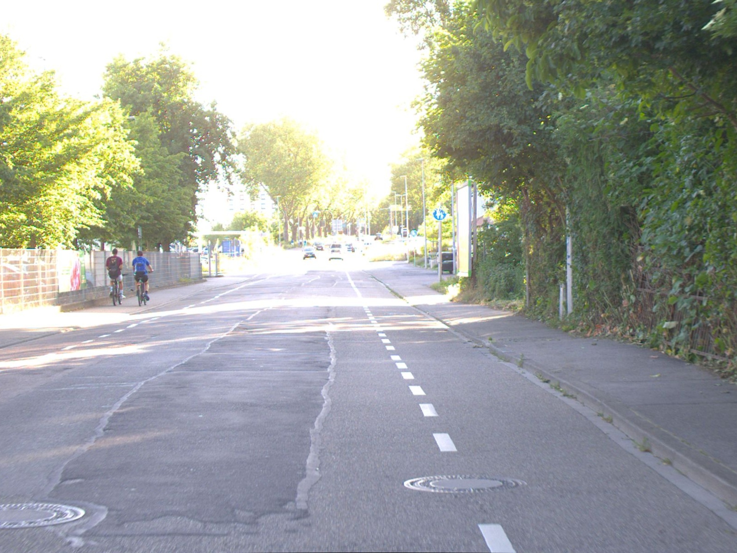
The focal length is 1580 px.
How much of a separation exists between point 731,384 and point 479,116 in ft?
43.9

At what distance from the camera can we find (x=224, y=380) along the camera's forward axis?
16985 millimetres

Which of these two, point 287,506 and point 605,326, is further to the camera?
point 605,326

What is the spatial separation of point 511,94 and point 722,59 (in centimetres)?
1293

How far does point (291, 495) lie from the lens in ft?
30.7

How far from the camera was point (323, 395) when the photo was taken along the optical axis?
601 inches

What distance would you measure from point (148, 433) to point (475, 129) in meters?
15.3

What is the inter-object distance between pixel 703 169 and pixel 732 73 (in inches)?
253

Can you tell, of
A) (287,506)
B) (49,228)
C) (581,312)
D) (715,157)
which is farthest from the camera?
(49,228)

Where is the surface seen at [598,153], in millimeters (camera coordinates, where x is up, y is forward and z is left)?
(1833, 23746, -3459)

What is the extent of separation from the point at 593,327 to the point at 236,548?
18.7 metres

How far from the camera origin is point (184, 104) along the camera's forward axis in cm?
7985

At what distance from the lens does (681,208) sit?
65.2 ft

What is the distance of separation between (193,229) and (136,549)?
223 ft

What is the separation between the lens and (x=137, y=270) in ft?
170

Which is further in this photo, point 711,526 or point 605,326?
point 605,326

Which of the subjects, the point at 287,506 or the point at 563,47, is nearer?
the point at 287,506

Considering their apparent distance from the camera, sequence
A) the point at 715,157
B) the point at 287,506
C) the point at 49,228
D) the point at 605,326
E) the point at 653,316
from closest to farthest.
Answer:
the point at 287,506
the point at 715,157
the point at 653,316
the point at 605,326
the point at 49,228

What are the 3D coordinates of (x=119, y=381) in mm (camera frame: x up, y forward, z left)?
(-1172, 17731, 2790)

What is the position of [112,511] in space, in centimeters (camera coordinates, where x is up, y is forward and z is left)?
(-132, 894, 145)

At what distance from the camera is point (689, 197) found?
19.8 meters

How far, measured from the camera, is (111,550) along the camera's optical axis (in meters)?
7.72

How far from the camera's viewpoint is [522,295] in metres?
42.2
